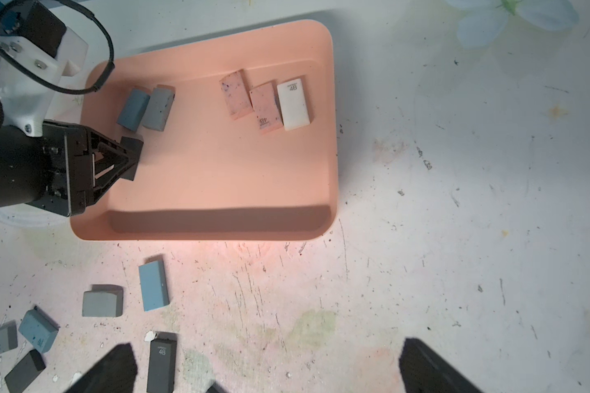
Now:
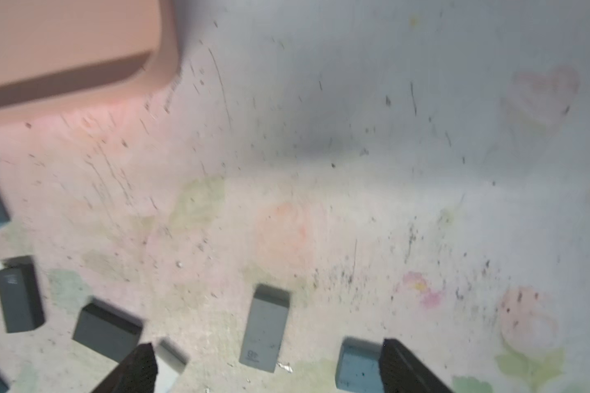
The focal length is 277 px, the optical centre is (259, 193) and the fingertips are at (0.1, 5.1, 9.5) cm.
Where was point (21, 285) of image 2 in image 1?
[167, 357]
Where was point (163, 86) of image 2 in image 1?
[307, 239]
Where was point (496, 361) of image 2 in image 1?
out of view
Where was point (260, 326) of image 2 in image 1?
out of view
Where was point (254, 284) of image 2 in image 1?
out of view
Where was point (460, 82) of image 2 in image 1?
[545, 288]
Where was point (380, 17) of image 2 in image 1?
[477, 224]
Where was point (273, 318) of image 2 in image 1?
out of view
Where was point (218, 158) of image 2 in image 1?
[333, 298]
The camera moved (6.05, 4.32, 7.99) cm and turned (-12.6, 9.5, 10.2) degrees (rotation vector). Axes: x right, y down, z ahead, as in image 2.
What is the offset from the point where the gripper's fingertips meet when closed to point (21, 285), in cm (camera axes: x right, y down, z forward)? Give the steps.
Match in image 1: (167, 357)
Lens distortion: small
Corrected for the turn = (167, 357) rotated by (12.6, -9.5, -10.2) degrees = (150, 307)
Parallax in x = 150 - 21 = 129 px
Pixels from centre = 150 - 259 = -109 px
Depth = (focal length × move right - pixels from centre × move ahead) / parallax = (277 × 6.05 - (-109) × 7.99) / 129 = (1675.85 - (-870.91)) / 129 = 2546.76 / 129 = 19.7 cm
Right of the camera ≈ -17.0 cm
Down from the camera ≈ 6.1 cm
Offset = (right, down, depth) - fingertips = (-17.0, 6.1, 19.7) - (0.1, 5.1, 9.5) = (-17.1, 1.0, 10.2) cm
Is that point where the fingertips would close? no
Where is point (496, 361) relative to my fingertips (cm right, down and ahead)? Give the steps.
Match in image 1: out of view, so can't triangulate
Estimated depth ≈ 17.7 cm
Right of the camera ≈ 15.2 cm
Down from the camera ≈ 10.0 cm
Offset = (right, down, depth) - fingertips = (15.2, 10.0, 17.7) - (0.1, 5.1, 9.5) = (15.1, 4.9, 8.2) cm
Is that point where the fingertips would close? no
